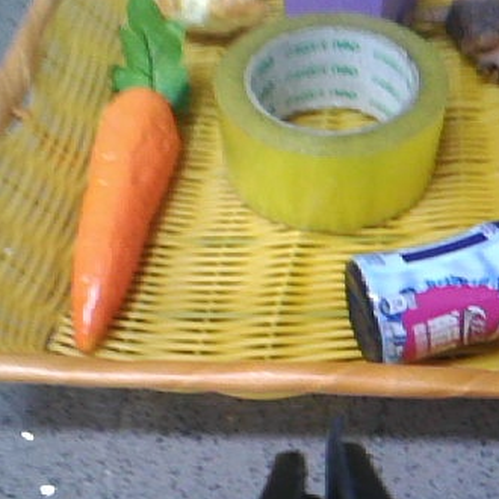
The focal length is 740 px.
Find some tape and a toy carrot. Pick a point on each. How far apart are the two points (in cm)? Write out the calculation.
Tape: at (345, 180), depth ~ 32.8 cm
Toy carrot: at (136, 147), depth ~ 35.0 cm
Offset in the image plane ~ 9.9 cm
Depth offset = 35.0 - 32.8 = 2.2 cm
Straight-line distance = sqrt(offset in the image plane**2 + depth offset**2) = sqrt(9.9**2 + 2.2**2) = 10.1 cm
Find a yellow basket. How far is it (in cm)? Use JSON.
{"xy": [233, 312], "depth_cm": 33.3}
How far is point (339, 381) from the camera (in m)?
0.242
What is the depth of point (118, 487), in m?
0.294
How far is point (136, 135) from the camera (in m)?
0.353
